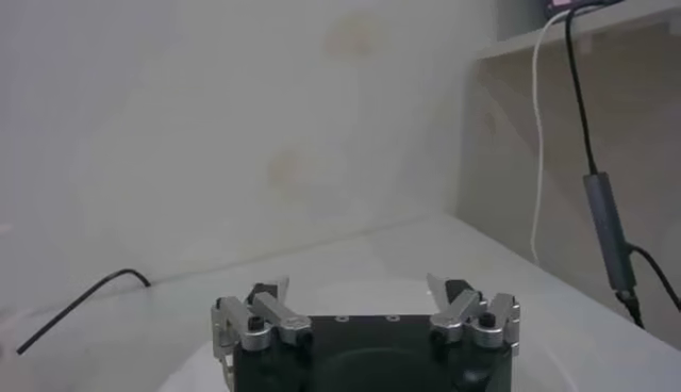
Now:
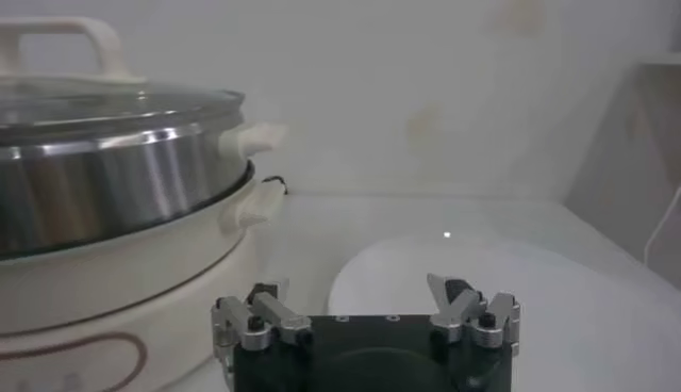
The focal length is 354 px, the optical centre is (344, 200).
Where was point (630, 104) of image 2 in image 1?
[482, 103]
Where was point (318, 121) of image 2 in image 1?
[160, 194]
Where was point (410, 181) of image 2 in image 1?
[287, 234]
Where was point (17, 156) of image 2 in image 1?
out of view
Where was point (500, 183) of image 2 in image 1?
[385, 211]
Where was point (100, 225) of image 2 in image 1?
out of view
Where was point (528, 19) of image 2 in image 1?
[356, 39]
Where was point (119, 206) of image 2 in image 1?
out of view
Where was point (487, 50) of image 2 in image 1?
[325, 78]
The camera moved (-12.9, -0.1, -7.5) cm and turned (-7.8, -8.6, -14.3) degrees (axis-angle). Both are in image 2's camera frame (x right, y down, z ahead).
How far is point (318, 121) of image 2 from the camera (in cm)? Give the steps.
Same point in image 1: (160, 194)
Lens distortion: small
With the camera's turn undone = (160, 194) rotated by (7.8, 8.6, 14.3) degrees = (232, 110)
Disparity in x = 232 - 318 = -86 px
Pixels from centre = 232 - 344 = -112 px
Depth = (focal length * move right - pixels from centre * move ahead) / disparity = (354 * (-12.9) - (-112) * (-7.5)) / (-86) = (-4566.6 - 840) / (-86) = -5406.6 / (-86) = 62.9 cm
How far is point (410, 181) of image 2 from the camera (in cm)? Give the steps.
Same point in image 1: (287, 234)
Lens distortion: small
With the camera's turn undone = (287, 234) rotated by (7.8, 8.6, 14.3) degrees = (340, 178)
Disparity in x = 340 - 410 = -70 px
Pixels from centre = 340 - 344 = -4 px
Depth = (focal length * move right - pixels from centre * move ahead) / disparity = (354 * (-12.9) - (-4) * (-7.5)) / (-70) = (-4566.6 - 30) / (-70) = -4596.6 / (-70) = 65.7 cm
